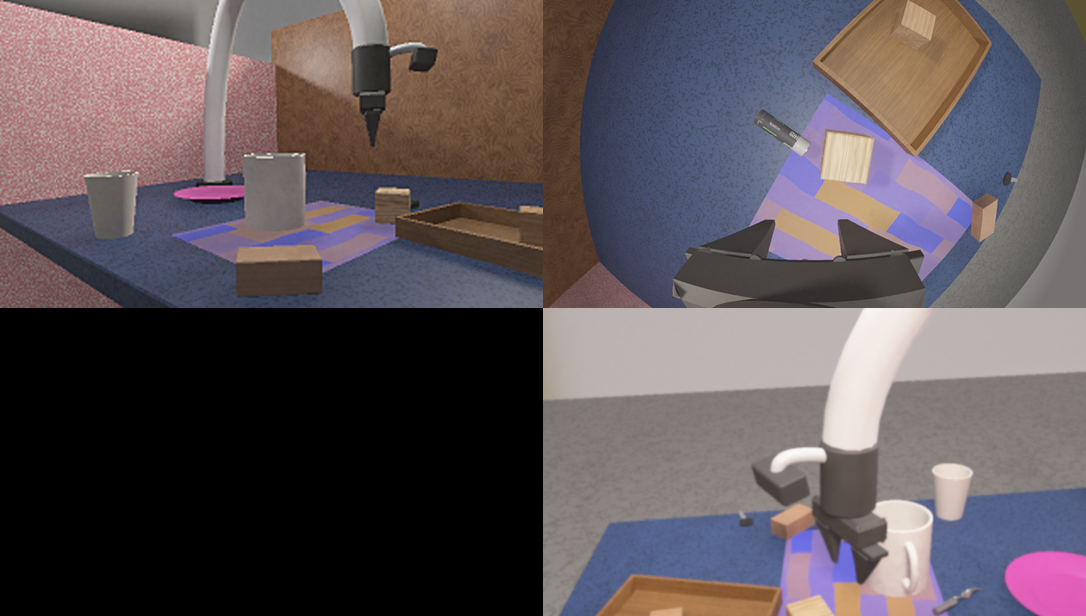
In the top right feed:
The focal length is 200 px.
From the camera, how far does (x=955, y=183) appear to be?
232mm

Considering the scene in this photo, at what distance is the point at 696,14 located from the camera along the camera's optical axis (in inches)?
7.46

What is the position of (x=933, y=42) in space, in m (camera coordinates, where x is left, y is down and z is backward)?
(-0.153, -0.144, -0.192)

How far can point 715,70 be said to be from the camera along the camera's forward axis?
207mm

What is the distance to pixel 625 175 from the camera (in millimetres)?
237

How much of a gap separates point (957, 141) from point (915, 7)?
0.179m

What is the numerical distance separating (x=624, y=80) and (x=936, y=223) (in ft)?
1.828

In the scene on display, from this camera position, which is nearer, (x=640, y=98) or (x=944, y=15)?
(x=944, y=15)

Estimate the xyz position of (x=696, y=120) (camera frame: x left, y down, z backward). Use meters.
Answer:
(0.151, -0.043, -0.219)

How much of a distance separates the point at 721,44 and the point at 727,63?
29 millimetres

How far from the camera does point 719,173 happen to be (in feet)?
0.763

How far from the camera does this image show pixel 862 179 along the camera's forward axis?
0.184 m

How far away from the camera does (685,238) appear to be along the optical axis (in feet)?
0.840

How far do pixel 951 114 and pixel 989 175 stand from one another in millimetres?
137

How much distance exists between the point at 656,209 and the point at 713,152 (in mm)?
167

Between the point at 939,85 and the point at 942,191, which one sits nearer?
the point at 939,85

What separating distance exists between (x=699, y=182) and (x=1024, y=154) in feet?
1.840

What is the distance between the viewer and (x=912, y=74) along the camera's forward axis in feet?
0.664

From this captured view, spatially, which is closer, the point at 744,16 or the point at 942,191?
the point at 744,16

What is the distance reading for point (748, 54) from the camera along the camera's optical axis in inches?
8.01

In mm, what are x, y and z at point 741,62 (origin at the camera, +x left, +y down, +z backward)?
(87, -109, -205)
